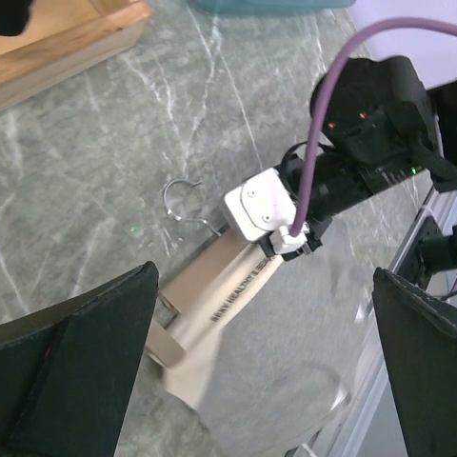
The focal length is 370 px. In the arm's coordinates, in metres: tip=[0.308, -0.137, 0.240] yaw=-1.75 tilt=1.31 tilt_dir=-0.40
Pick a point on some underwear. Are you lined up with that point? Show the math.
Underwear: at (290, 363)
Going straight down, the gripper lands at: (102, 320)
Offset right in the image ≈ 0.217 m
Offset up in the image ≈ -0.030 m
Image right, in the arm's axes = (cos(yaw), sin(yaw)) = (cos(-1.75), sin(-1.75)) = (-0.178, -0.984)
Image up, in the arm's axes = (-sin(yaw), cos(yaw)) = (0.984, -0.178)
Move = offset right · image right + offset up · image up = 0.217 · (-0.178, -0.984) + (-0.030) · (0.984, -0.178) = (-0.068, -0.208) m
New position = tip + move = (0.308, -0.137) + (-0.068, -0.208) = (0.240, -0.345) m
Distance to move = √((-0.068)² + (-0.208)²) = 0.219 m
Lined up (within 0.02 m)? 0.219 ≥ 0.02, so no
